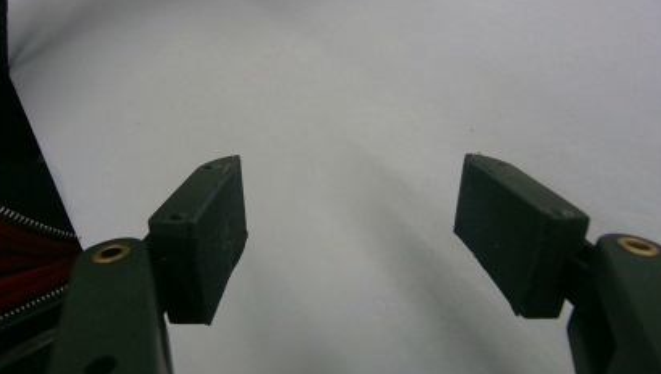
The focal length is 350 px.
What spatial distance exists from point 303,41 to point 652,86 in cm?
17.6

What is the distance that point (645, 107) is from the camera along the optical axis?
0.474 ft

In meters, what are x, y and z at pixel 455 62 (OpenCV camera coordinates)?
(0.065, -0.065, 0.182)

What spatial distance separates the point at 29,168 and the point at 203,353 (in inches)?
7.97

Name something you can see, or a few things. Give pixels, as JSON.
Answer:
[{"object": "zipper", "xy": [18, 252]}]

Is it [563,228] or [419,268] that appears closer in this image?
[563,228]

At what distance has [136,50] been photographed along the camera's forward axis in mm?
271

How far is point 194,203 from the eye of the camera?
7.5 cm

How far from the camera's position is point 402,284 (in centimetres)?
14.0

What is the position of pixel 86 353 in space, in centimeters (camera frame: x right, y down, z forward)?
(-3.4, 2.3, 4.9)

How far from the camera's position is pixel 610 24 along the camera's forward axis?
0.544 ft

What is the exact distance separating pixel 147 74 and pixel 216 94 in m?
0.072

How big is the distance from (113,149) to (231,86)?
88 mm

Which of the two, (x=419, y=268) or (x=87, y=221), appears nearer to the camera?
(x=419, y=268)

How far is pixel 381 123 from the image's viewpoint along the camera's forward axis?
17.7 centimetres

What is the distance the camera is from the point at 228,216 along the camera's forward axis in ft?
0.292

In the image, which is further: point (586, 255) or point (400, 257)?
point (400, 257)

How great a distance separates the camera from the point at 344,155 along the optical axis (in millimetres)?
175
